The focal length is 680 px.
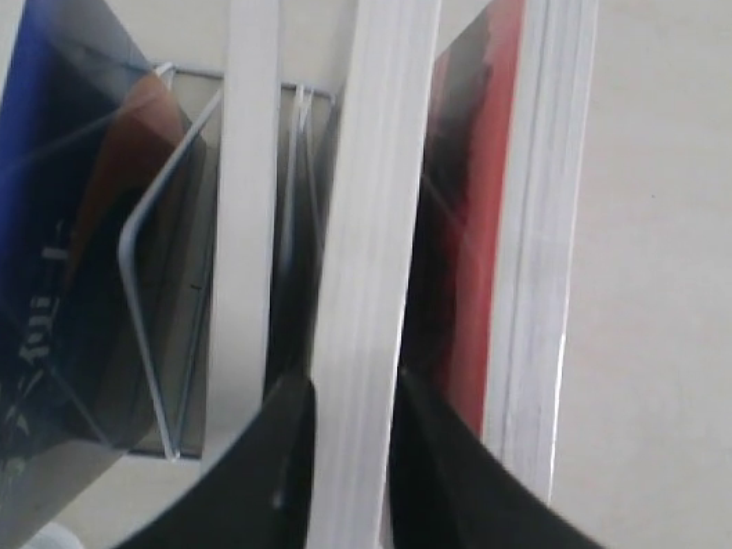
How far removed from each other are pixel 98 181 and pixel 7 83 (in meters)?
0.062

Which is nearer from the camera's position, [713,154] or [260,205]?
[260,205]

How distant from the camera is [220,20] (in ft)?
1.137

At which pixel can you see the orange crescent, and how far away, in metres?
[129, 133], 0.210 metres

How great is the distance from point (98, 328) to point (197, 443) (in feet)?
0.455

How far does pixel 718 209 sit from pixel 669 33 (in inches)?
3.98

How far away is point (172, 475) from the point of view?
1.109ft

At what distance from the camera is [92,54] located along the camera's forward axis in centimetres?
17.0

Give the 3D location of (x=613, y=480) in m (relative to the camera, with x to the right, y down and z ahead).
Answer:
(0.129, 0.107, 0.365)

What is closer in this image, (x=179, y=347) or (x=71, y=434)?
(x=71, y=434)

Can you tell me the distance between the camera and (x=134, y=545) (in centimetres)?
6.8

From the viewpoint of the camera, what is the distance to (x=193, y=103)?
343 mm

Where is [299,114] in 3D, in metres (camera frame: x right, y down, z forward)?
(-0.034, -0.082, 0.344)

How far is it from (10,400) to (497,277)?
0.115 metres

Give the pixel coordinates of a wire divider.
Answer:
[129, 252]

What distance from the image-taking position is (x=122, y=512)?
0.335m

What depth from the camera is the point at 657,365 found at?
0.369m

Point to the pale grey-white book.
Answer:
[385, 143]

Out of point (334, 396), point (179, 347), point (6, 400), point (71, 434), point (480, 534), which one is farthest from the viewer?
point (179, 347)

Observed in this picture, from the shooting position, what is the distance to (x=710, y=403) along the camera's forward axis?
0.372 m
